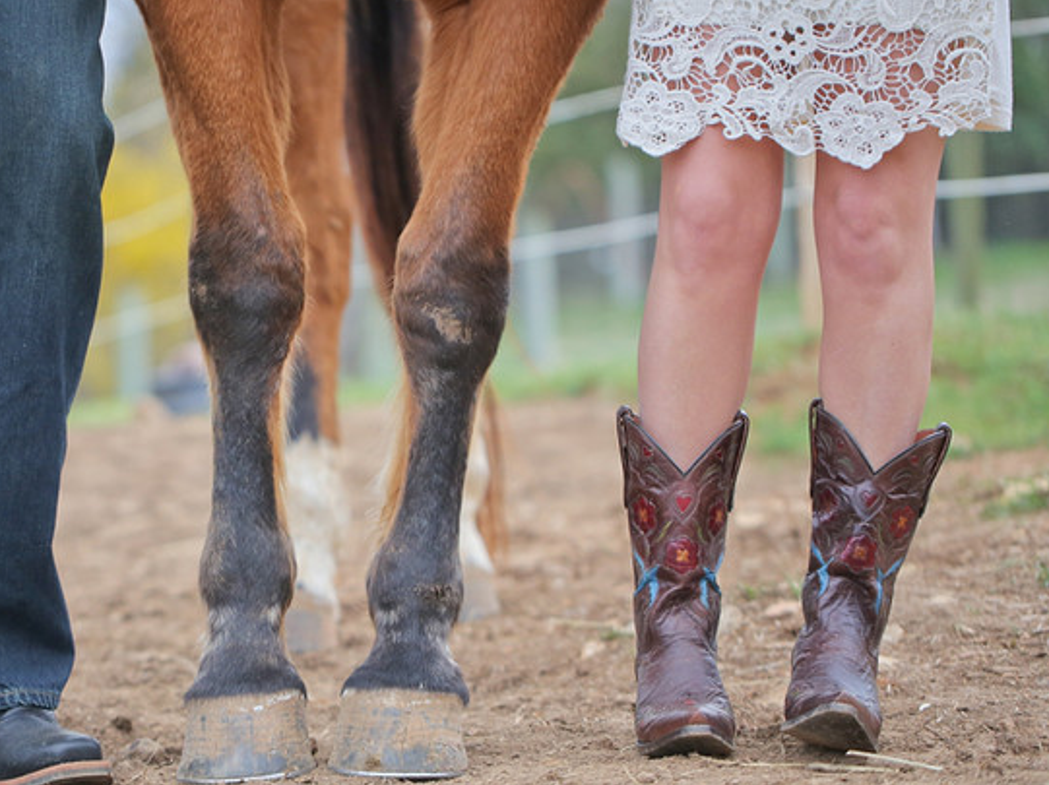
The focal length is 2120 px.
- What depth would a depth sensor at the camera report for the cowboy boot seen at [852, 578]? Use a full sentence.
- From where the picture was taken, the cowboy boot seen at [852, 578] is about 1.94 meters away.
